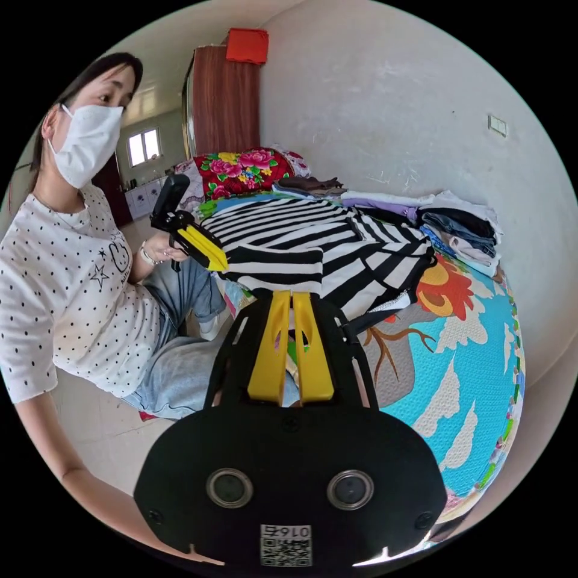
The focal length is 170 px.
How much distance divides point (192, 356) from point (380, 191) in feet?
4.41

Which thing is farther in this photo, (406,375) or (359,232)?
(359,232)

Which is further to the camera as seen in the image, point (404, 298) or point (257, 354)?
point (404, 298)

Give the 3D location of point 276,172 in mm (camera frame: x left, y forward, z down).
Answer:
(109, 1157, -972)

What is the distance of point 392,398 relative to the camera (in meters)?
0.16

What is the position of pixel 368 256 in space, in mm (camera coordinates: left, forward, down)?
(-203, 403, -97)

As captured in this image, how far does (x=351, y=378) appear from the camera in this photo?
0.205ft

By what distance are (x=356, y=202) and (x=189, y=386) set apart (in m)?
0.99

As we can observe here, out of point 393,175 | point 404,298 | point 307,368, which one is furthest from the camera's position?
point 393,175

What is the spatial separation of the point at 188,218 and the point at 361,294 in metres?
0.35

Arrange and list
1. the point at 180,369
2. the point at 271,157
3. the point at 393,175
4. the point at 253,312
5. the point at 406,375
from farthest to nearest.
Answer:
the point at 271,157
the point at 393,175
the point at 180,369
the point at 406,375
the point at 253,312

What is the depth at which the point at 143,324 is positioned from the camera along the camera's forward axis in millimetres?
363

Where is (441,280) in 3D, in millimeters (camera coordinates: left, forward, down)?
(-386, 328, -33)

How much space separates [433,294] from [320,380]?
0.38 m

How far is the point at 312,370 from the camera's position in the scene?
6.8 cm

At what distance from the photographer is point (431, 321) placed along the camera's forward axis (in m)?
0.24

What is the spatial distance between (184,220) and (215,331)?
0.90 m

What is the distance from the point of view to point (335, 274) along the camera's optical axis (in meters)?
0.34

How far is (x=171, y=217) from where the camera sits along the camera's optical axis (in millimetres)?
255

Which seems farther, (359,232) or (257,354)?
(359,232)

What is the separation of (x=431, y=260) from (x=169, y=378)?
0.75 meters

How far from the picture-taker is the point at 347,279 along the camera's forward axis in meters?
0.33

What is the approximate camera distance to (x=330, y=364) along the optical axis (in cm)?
6.9
